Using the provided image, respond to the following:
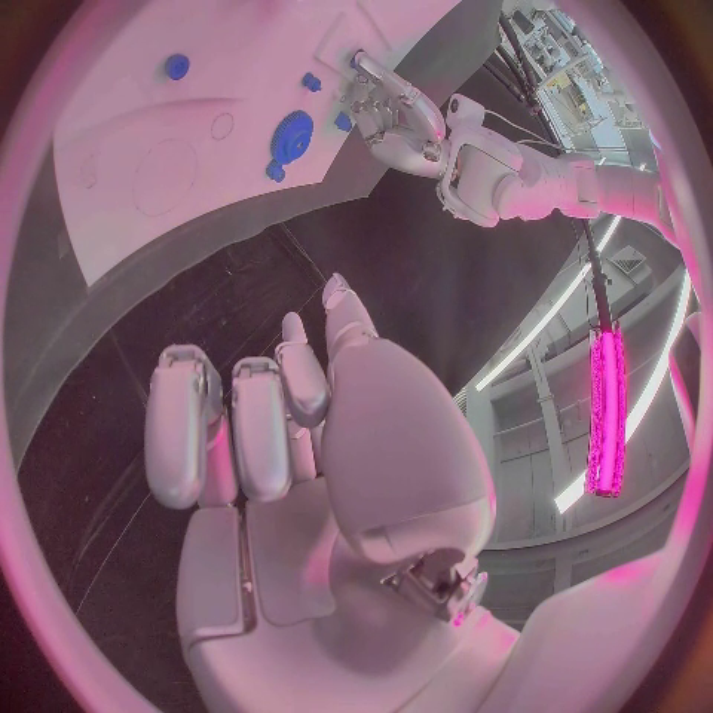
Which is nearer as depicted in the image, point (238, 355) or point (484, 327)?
point (238, 355)

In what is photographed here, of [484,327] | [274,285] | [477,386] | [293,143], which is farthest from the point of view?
[477,386]

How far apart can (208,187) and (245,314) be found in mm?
624

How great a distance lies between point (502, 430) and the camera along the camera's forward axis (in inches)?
91.39

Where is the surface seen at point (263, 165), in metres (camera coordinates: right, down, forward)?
(-0.109, -0.193, 0.195)

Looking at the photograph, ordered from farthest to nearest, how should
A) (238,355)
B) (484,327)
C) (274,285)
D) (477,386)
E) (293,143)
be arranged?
(477,386), (484,327), (274,285), (238,355), (293,143)

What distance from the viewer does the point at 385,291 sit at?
3.366ft

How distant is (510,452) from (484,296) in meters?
2.332

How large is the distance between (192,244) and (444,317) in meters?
1.145

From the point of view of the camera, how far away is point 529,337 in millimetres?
1755

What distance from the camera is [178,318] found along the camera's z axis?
542 millimetres

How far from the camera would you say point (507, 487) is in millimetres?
2021

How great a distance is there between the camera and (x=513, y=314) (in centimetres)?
99.6

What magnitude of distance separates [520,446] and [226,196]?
10.897 feet

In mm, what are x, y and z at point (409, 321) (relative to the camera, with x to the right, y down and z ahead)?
(335, -155, 1092)

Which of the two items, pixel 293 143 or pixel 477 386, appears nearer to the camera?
pixel 293 143

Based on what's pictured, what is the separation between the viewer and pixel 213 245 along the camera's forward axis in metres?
0.232

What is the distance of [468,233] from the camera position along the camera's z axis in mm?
842

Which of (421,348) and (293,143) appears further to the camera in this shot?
(421,348)

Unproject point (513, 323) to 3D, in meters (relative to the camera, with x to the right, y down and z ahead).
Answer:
(1.044, -0.169, 1.022)

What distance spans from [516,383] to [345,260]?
2762 millimetres

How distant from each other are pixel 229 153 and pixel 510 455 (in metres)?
3.362

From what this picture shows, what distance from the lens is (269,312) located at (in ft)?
2.586
